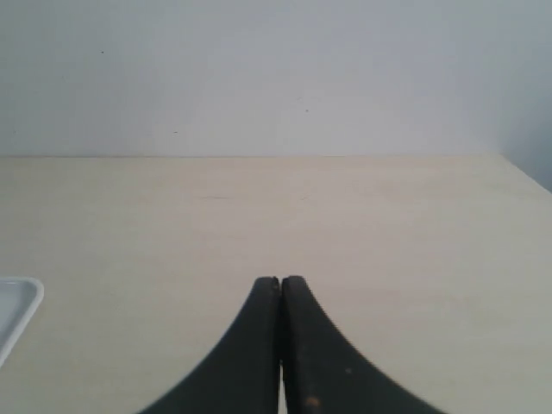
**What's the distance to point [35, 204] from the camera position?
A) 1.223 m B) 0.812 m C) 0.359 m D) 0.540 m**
D

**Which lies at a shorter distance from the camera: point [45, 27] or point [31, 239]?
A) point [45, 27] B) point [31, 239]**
B

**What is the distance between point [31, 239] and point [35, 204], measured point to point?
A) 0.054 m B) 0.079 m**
B

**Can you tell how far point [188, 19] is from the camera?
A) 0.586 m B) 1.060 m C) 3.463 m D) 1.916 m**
A

